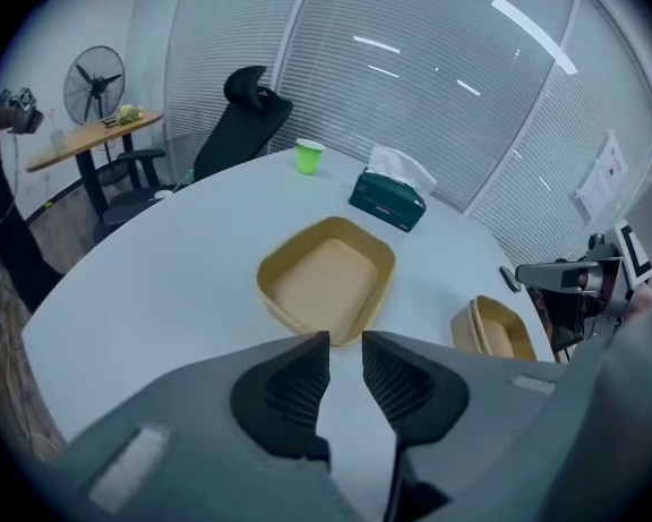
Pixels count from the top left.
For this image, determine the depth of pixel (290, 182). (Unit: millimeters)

359 mm

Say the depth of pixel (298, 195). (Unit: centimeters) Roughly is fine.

33 cm

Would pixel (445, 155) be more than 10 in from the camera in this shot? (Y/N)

Y

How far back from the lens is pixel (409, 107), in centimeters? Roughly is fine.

48 cm

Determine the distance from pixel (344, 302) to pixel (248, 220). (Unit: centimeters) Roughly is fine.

19 cm

